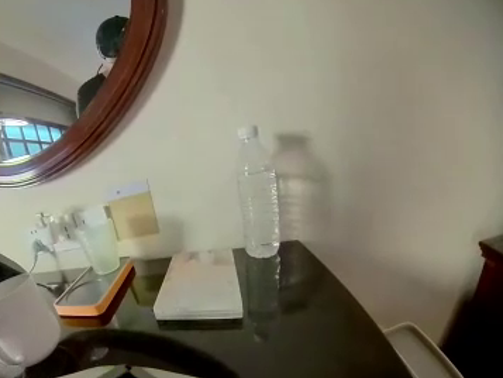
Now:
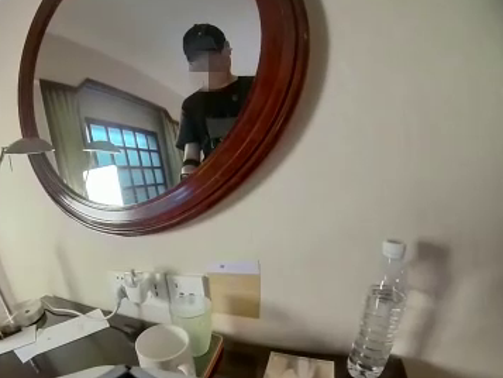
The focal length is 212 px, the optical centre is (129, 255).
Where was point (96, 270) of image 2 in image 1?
[11, 232]
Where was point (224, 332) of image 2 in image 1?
[133, 255]
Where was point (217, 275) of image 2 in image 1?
[116, 202]
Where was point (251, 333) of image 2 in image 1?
[156, 249]
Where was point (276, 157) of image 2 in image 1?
[146, 91]
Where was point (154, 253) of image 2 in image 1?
[59, 196]
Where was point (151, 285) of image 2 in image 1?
[62, 229]
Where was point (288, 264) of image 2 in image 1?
[170, 175]
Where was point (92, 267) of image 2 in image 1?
[7, 230]
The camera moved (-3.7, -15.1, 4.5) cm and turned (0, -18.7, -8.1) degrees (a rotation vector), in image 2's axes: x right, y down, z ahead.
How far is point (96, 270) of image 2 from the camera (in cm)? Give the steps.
Match in image 1: (11, 232)
Lens distortion: too large to triangulate
Estimated depth ≈ 63.9 cm
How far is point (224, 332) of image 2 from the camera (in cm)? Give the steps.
Match in image 1: (133, 255)
Lens distortion: too large to triangulate
Estimated depth ≈ 42.5 cm
